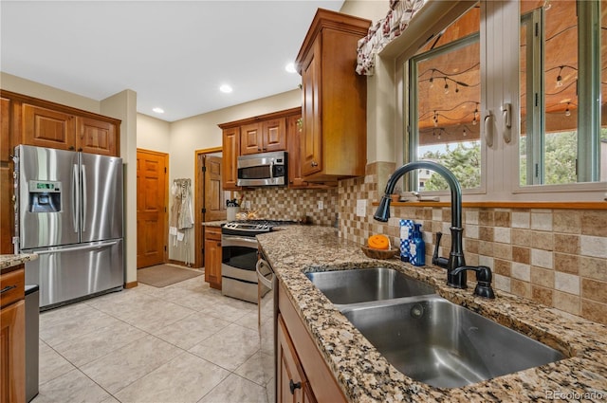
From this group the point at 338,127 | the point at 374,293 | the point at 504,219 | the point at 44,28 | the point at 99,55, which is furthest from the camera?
the point at 99,55

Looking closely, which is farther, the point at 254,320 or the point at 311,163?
the point at 254,320

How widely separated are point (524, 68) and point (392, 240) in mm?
900

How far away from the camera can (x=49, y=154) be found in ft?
8.68

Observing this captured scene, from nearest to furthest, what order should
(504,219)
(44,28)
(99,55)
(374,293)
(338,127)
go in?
(504,219) < (374,293) < (338,127) < (44,28) < (99,55)

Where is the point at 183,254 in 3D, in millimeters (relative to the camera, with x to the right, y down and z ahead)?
(-2209, 978, 4469)

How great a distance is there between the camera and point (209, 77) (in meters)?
3.14

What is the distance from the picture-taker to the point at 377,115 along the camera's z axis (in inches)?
61.1

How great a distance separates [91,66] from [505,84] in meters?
3.97

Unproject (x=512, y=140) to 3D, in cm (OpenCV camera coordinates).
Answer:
(76, -22, 88)

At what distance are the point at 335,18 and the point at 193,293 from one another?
10.9 ft

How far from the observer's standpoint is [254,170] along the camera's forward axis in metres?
3.25

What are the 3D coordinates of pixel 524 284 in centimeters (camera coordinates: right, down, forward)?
(69, 26, 75)

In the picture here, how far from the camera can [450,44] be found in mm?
1241

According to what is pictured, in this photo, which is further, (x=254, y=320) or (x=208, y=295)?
(x=208, y=295)

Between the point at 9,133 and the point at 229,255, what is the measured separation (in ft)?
8.76

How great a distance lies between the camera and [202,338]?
2.12 meters

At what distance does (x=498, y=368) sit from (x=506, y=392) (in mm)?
380

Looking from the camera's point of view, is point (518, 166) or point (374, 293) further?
point (374, 293)

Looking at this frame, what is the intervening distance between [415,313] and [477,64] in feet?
3.60

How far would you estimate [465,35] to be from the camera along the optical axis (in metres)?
1.16

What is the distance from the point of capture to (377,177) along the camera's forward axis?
1523 mm

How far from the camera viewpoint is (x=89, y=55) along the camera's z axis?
8.74 feet
